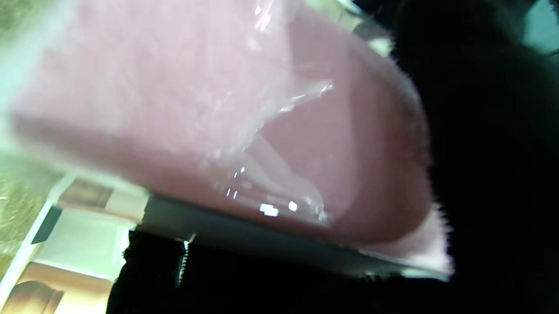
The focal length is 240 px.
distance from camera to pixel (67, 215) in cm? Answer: 42.9 centimetres
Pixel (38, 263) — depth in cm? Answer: 40.1 centimetres
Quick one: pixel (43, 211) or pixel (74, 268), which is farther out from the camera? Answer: Pixel (74, 268)
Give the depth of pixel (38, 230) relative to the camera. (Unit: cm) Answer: 36.3 centimetres
